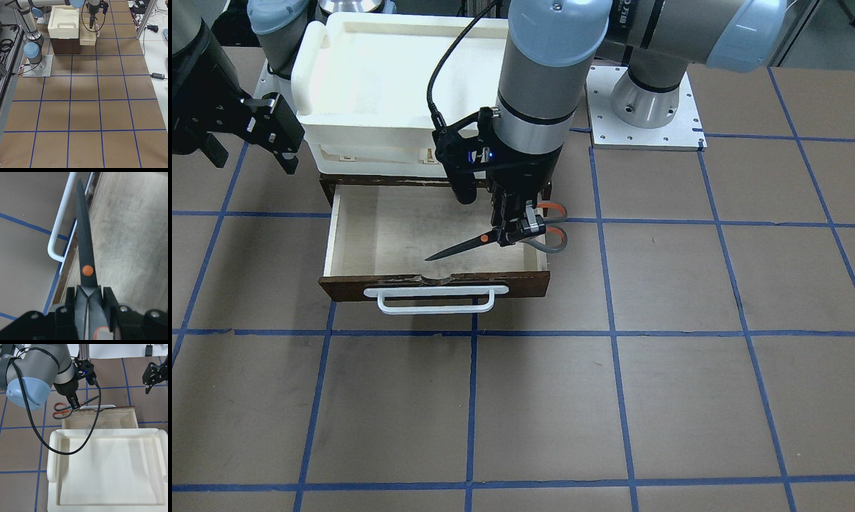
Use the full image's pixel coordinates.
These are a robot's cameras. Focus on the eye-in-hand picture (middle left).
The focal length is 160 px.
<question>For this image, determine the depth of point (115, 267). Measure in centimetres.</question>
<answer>27cm</answer>
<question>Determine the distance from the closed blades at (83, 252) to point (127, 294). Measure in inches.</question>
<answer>6in</answer>
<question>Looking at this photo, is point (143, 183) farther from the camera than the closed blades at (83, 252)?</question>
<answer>yep</answer>
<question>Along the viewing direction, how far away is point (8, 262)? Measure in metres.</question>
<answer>0.39m</answer>
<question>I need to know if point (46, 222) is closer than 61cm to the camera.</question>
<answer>yep</answer>
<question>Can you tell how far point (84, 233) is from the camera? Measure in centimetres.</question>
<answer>14cm</answer>
